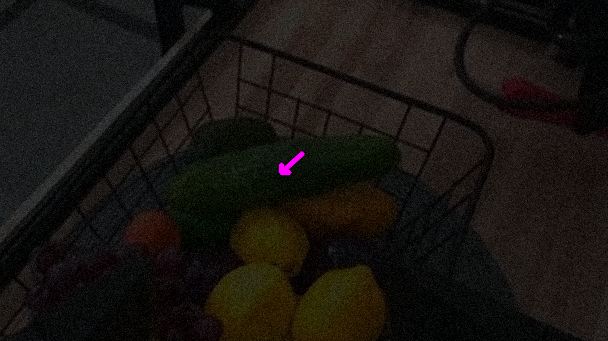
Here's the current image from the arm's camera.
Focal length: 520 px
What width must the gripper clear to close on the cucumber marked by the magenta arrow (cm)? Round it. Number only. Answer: 4
